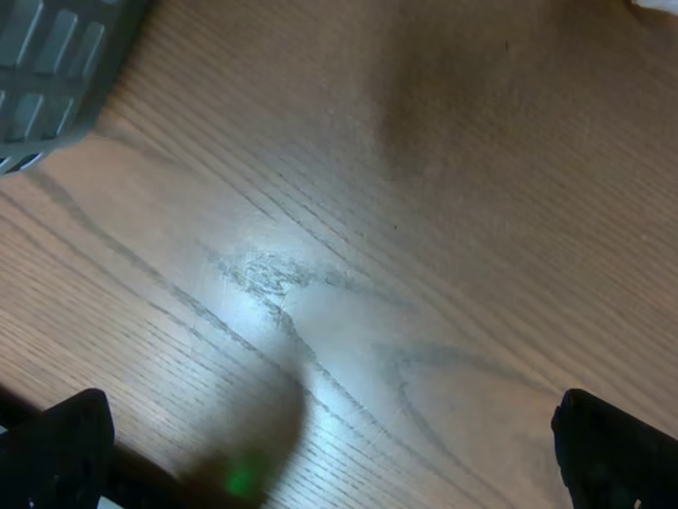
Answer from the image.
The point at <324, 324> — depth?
272 mm
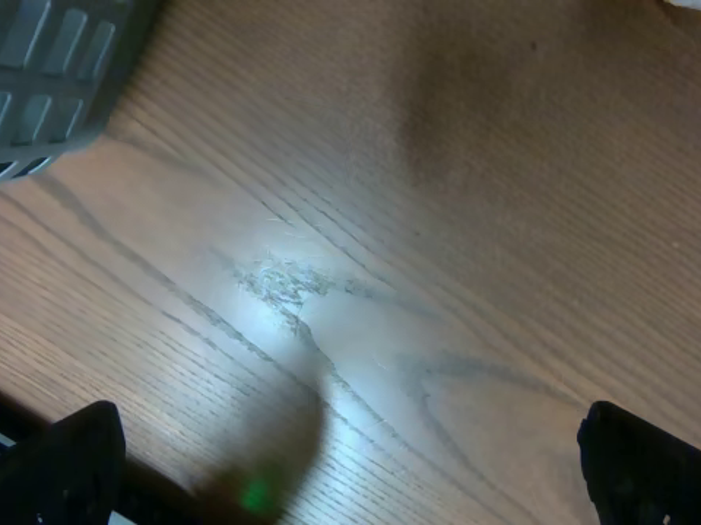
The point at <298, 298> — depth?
269 mm
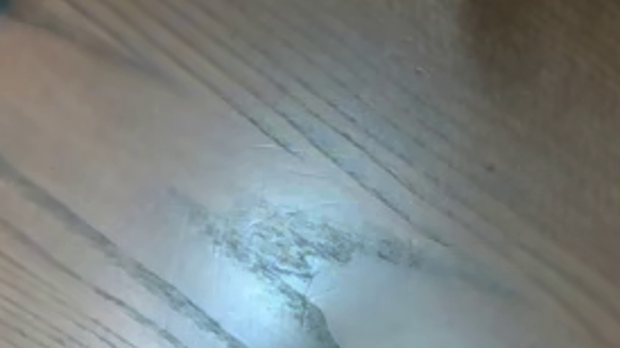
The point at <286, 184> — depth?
265 mm
